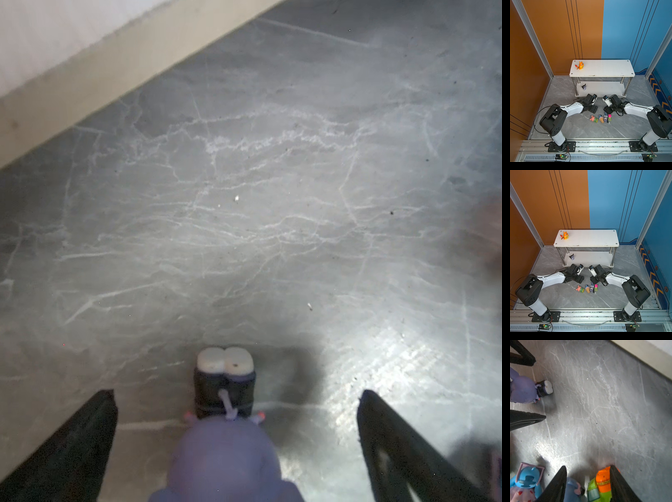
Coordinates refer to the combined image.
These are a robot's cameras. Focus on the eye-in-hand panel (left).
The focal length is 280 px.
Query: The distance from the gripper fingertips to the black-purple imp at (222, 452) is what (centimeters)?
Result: 1.3 cm
